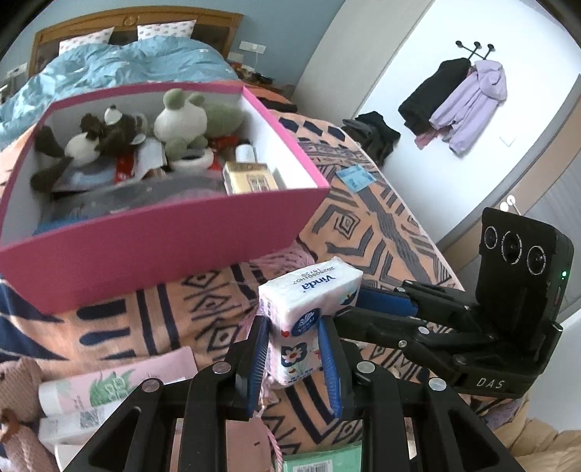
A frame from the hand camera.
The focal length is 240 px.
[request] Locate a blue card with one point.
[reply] (357,177)
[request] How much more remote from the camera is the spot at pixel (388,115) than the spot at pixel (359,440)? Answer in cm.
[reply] Around 133.4 cm, I think.
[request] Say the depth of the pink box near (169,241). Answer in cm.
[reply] Close to 16.1 cm.
